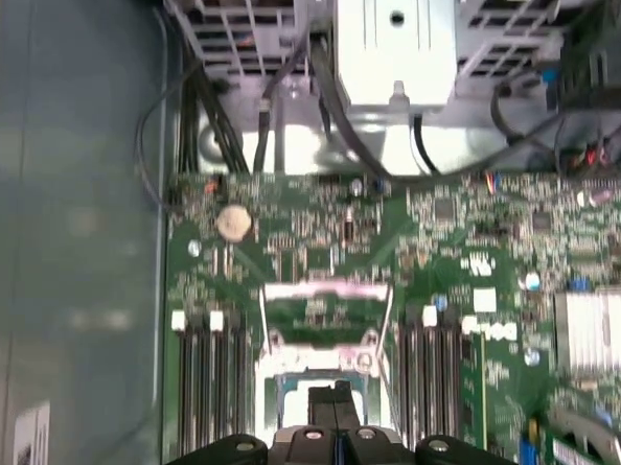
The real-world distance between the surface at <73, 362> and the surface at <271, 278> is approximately 4.5 inches.
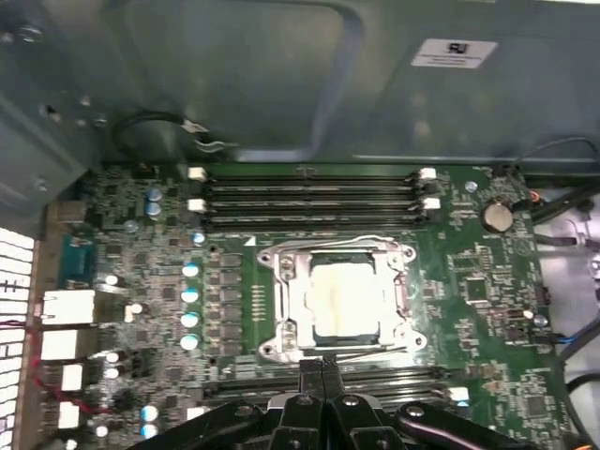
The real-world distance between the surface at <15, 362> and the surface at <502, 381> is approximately 10.6 inches.
